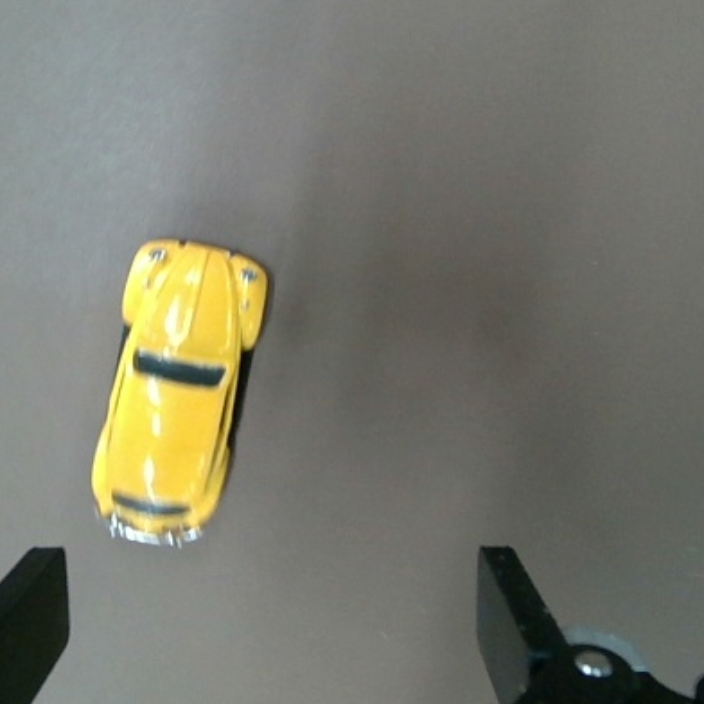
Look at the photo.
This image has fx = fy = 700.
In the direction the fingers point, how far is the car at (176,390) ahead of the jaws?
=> 7 centimetres more.
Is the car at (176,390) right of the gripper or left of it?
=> Left, as far as I can tell.
